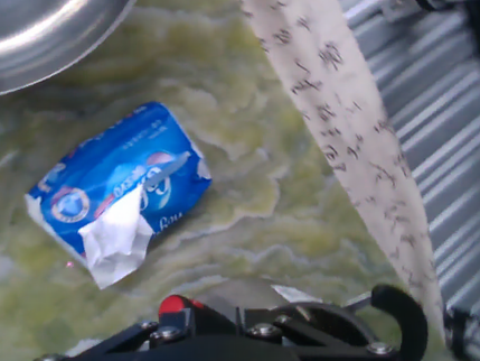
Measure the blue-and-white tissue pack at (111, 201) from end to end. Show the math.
Actual size ≈ 14.2 cm
Opposite edges: (65, 247), (184, 131)
Apparent size = √((184 - 65)² + (247 - 131)²) = 166 px
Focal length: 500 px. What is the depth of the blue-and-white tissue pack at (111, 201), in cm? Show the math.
Distance = focal length · actual size / apparent size = 500 · 14.2 / 166 = 42.8 cm
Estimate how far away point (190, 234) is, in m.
0.519
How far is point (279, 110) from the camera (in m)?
0.539
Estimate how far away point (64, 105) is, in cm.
45.0
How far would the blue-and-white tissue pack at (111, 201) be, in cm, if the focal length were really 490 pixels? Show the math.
Distance = focal length · actual size / apparent size = 490 · 14.2 / 166 = 41.9 cm
